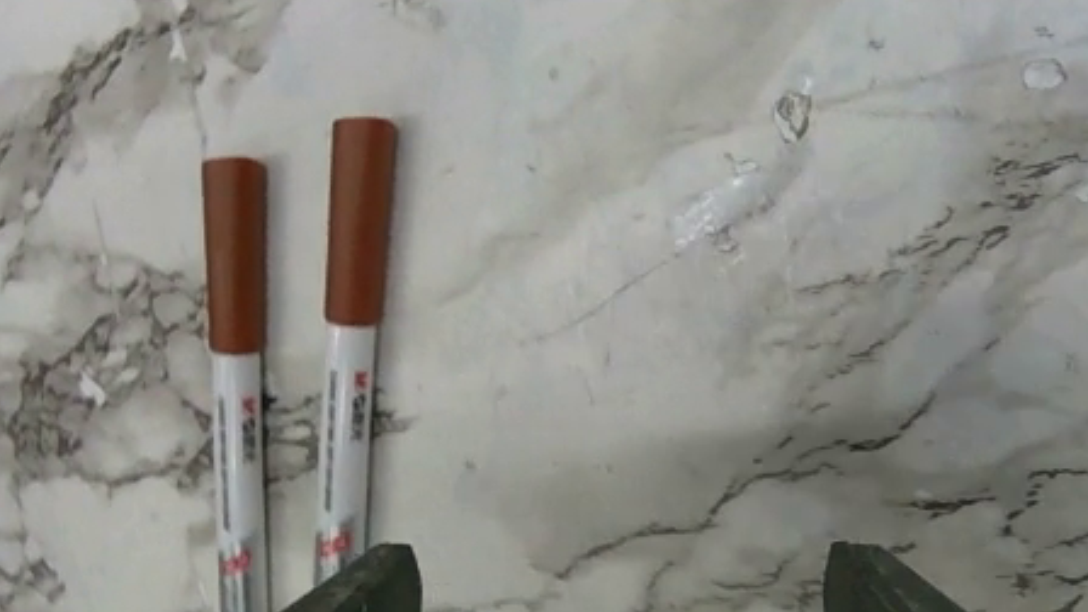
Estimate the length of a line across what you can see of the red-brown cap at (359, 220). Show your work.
Physical size ≈ 4.0 cm
Edges: (355, 325), (364, 121)
Size in the image = √((364 - 355)² + (325 - 121)²) = 204 px
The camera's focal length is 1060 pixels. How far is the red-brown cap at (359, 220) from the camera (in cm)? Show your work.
Distance = focal length · physical size / size in the image = 1060 · 4.0 / 204 = 20.8 cm
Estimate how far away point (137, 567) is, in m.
0.263
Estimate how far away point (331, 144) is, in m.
0.218
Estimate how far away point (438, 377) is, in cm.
22.1
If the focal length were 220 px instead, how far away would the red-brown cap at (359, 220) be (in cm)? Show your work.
Distance = focal length · physical size / size in the image = 220 · 4.0 / 204 = 4.3 cm
